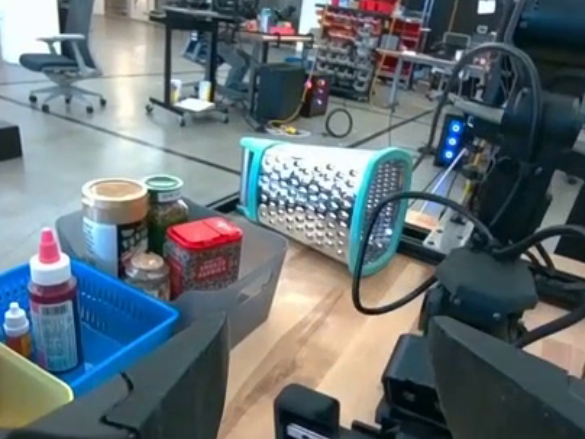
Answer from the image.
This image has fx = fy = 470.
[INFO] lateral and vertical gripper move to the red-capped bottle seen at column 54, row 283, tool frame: 18.3 centimeters to the left, then 8.4 centimeters down.
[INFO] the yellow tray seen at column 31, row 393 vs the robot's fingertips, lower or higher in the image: Lower.
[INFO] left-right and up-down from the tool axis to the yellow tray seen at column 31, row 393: 17.8 centimeters to the left, then 13.5 centimeters down.
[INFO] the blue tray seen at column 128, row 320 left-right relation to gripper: Left.
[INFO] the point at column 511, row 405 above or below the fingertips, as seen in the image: Below.
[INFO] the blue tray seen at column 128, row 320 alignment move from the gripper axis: 14.9 centimeters to the left, then 13.9 centimeters down.
